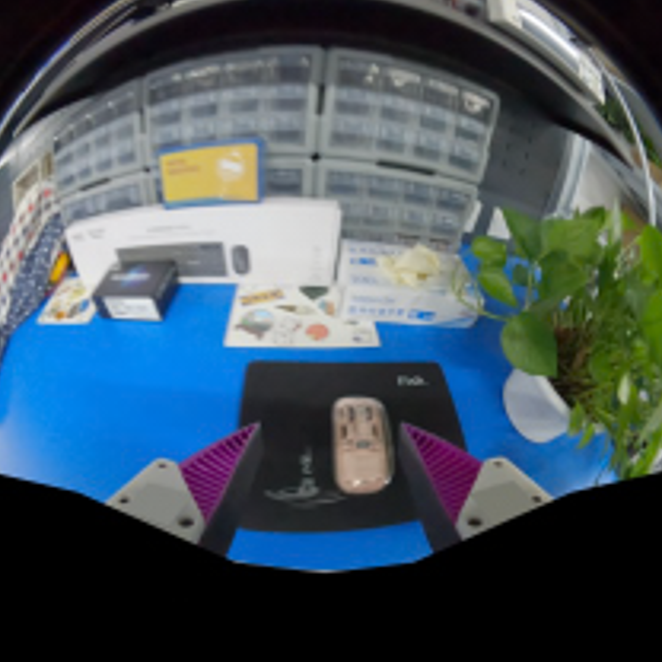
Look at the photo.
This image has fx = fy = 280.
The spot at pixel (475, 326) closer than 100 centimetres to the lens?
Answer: yes
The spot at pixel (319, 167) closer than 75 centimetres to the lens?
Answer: yes
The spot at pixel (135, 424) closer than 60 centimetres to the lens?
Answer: yes
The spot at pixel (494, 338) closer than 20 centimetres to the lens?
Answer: no
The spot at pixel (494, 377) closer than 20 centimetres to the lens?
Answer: no
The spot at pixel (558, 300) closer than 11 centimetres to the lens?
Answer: no
